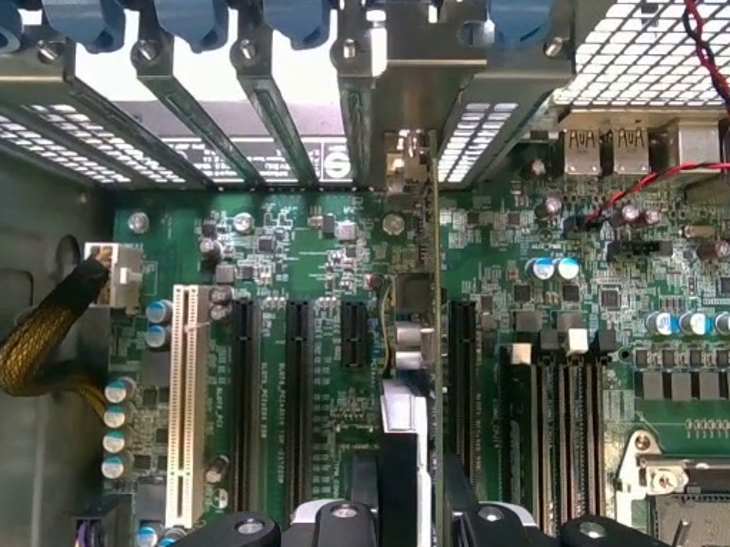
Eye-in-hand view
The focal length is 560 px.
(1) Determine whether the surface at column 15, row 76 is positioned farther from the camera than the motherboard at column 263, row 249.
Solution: Nope
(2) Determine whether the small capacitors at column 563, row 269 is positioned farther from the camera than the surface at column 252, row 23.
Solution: Yep
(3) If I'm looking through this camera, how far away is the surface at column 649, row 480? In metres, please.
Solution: 0.209 m
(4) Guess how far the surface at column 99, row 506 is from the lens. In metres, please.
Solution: 0.202 m
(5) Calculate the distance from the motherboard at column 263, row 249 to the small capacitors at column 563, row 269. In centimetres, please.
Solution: 11.4 cm
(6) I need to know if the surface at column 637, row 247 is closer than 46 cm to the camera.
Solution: Yep
